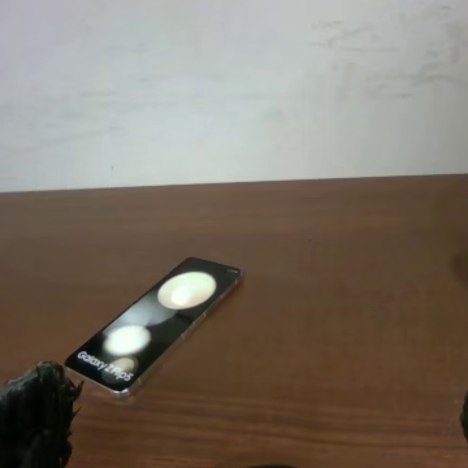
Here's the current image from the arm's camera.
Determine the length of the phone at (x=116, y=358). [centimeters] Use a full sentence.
At its longest, the phone at (x=116, y=358) measures roughly 16.1 cm.
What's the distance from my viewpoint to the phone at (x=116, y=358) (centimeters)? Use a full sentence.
Looking through the camera, the phone at (x=116, y=358) is about 33.6 cm away.
